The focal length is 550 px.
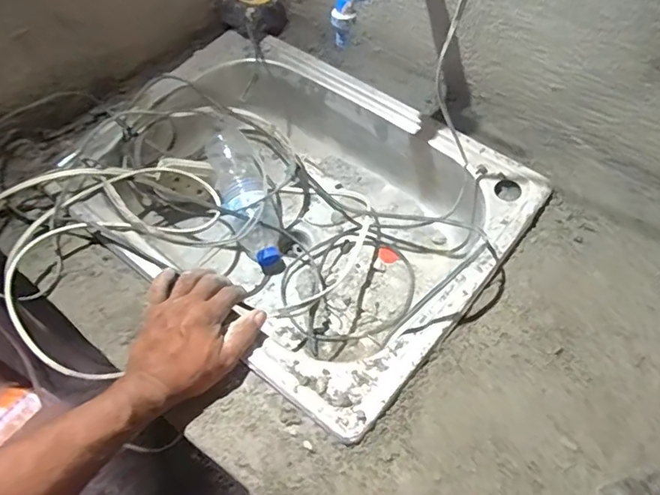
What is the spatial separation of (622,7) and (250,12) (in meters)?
0.49

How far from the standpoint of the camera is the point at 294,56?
0.81 m

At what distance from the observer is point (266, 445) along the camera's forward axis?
0.52m

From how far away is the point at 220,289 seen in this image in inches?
23.06

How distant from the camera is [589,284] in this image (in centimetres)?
58.8

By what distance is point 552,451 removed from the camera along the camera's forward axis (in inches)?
19.72

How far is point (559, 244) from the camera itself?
0.62 metres

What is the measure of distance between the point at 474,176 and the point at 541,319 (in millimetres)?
191

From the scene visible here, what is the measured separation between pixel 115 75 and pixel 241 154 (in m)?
0.20

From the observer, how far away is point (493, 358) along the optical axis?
551 mm

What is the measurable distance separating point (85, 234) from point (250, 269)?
0.720 feet

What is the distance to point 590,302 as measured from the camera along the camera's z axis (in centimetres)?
57.6

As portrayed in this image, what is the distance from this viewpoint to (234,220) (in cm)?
76.5

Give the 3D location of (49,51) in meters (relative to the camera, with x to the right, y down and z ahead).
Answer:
(-0.355, -0.248, 0.701)

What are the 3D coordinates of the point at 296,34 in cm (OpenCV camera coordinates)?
(-5.2, -33.3, 86.5)

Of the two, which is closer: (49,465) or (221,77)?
(49,465)

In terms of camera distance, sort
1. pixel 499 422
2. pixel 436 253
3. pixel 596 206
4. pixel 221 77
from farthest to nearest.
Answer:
pixel 221 77
pixel 436 253
pixel 596 206
pixel 499 422

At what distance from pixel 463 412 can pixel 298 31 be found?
620 millimetres

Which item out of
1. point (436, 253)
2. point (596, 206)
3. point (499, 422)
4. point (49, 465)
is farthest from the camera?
point (436, 253)

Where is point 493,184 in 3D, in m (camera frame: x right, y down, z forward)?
(0.196, -0.075, 0.667)

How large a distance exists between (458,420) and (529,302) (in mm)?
149

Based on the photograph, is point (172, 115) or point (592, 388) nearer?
point (592, 388)
